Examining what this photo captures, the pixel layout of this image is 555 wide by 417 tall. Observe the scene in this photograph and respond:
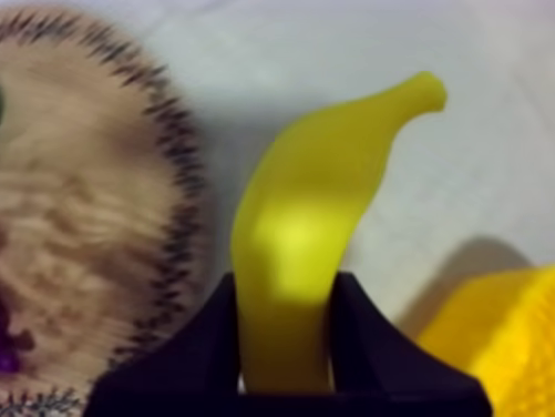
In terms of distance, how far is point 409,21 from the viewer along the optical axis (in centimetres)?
32.3

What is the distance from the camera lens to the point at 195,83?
0.284 meters

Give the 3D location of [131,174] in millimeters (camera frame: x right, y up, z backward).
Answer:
(-95, 22, -268)

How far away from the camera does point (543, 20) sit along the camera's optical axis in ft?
1.182

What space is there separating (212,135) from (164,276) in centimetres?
9.8

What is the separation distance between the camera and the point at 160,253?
26.8 cm

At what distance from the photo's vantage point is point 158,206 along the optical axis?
0.269 m

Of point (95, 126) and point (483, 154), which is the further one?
point (483, 154)

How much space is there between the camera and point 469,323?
24.0cm

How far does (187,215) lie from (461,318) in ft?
0.617

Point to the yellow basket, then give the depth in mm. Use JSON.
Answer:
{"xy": [541, 334], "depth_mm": 322}

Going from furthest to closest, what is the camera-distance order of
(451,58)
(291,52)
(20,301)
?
(451,58) → (291,52) → (20,301)

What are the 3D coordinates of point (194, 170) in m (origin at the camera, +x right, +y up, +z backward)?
(-0.053, 0.024, -0.273)

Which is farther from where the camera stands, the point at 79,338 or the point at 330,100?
the point at 330,100

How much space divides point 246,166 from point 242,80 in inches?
2.41

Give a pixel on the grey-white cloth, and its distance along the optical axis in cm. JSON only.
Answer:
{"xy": [541, 99], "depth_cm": 35.2}

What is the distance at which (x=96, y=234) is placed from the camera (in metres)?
0.264

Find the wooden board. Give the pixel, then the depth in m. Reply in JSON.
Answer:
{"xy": [86, 211], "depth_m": 0.264}

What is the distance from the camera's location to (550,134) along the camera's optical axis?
35.5cm

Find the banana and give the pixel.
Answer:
[308,216]

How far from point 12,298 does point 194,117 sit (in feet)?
0.584
